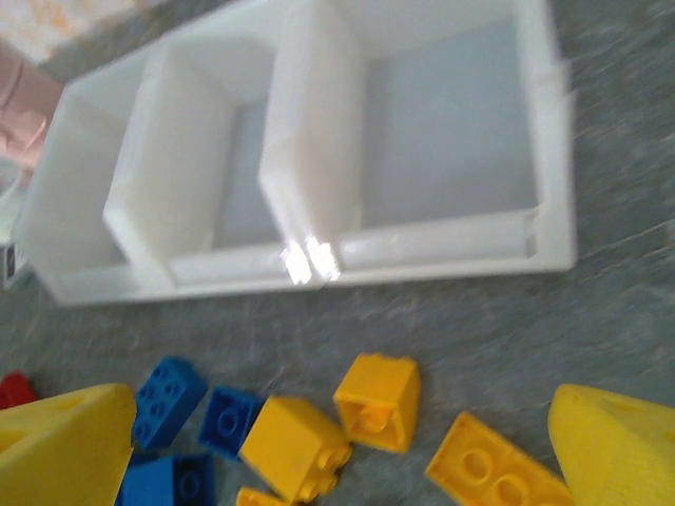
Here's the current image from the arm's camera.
Input: How far forward along the approach axis does the red lego seen at (17, 392) sit relative to the gripper's fingertips in cm? A rough figure will do.
Output: 18 cm
Input: Give the along-axis distance from the fingertip plane to the studded blue brick seen at (170, 395). Give it in cm. A rough figure will do.
Output: 12 cm
Input: Which way, and how far, should the hand shift sideways to be centered on the red lego seen at (17, 392) in cm? A rough figure will do.
Output: left by 27 cm
Input: Sideways, where's the studded blue brick seen at (170, 395) compared to the fingertips in cm? A rough figure will do.
Output: left by 11 cm
